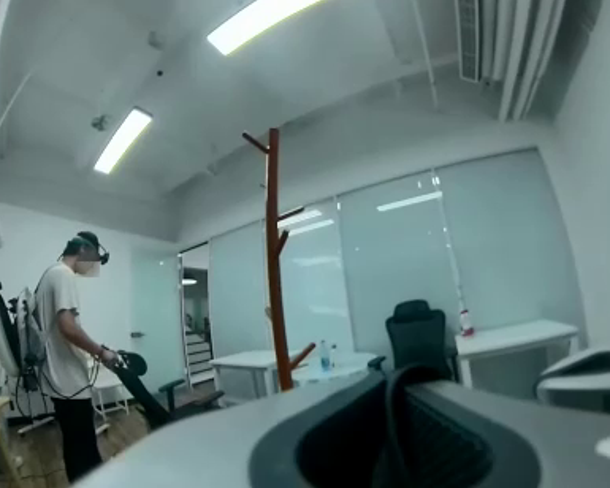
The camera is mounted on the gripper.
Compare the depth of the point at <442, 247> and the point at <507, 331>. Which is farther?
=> the point at <442, 247>
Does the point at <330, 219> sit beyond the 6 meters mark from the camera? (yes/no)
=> no
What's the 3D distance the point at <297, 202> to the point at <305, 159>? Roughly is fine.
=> 0.6 meters
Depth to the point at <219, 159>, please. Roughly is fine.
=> 3.9 meters
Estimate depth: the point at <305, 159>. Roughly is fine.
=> 3.1 meters
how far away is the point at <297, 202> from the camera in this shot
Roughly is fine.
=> 3.0 meters
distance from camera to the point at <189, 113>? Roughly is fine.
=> 2.8 meters
